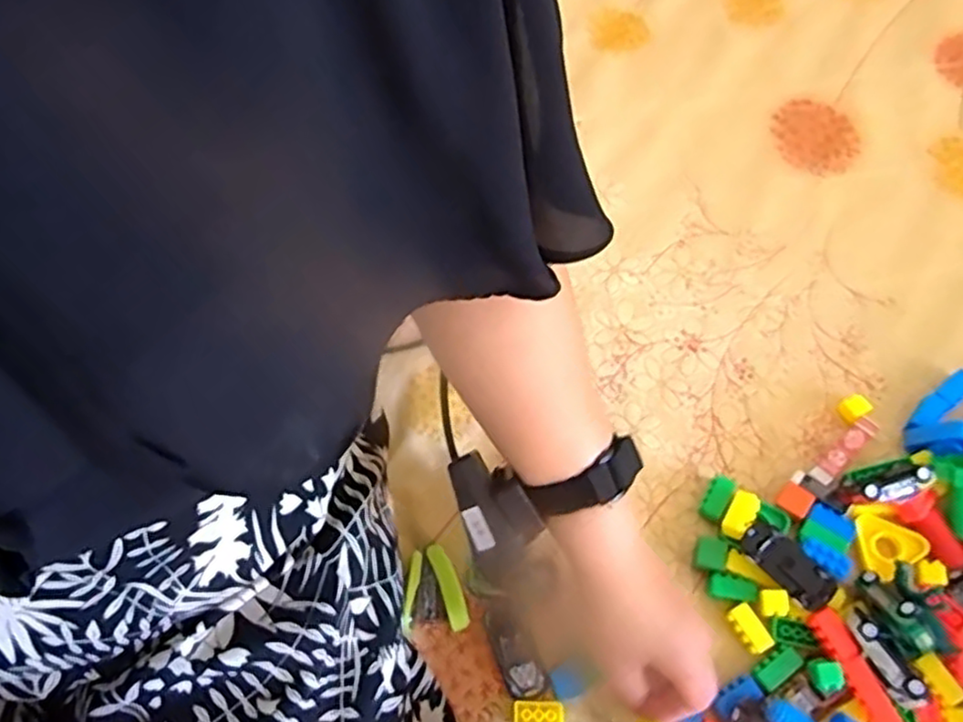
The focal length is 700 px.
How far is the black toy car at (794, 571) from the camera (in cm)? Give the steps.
Opposite edges: (750, 526), (829, 602)
Physical size ≈ 7.6 cm
Size in the image = √((829 − 750)² + (602 − 526)²) = 110 px
Distance = focal length × physical size ÷ size in the image = 700 × 7.6 ÷ 110 = 48.4 cm
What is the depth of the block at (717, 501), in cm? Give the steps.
Opposite edges: (727, 476), (706, 520)
Physical size ≈ 3.7 cm
Size in the image = √((727 − 706)² + (520 − 476)²) = 49 px
Distance = focal length × physical size ÷ size in the image = 700 × 3.7 ÷ 49 = 52.9 cm
